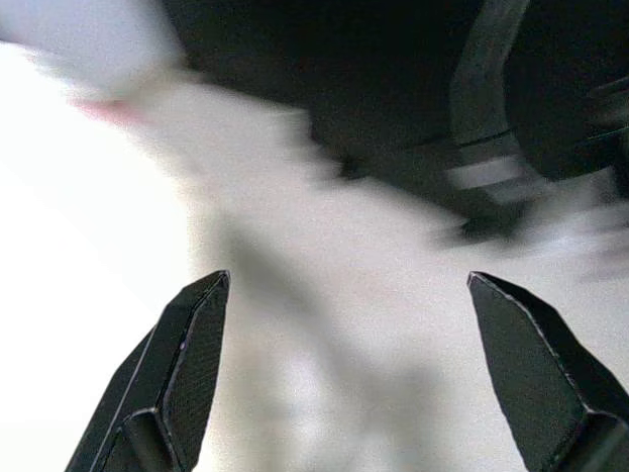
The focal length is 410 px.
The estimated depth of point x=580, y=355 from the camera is 3 inches.
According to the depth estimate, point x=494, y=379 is 4 inches from the camera.
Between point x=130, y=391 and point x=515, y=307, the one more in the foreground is point x=130, y=391.
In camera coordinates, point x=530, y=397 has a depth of 3 inches.
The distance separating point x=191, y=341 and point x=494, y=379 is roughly 3 inches.
